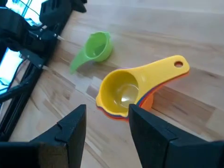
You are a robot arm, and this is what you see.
Only counting the approach direction, the yellow cup near (122, 93) is forward of the fingertip plane by 5.8 inches.
Measured against the claw, the yellow cup near (122, 93) lies right.
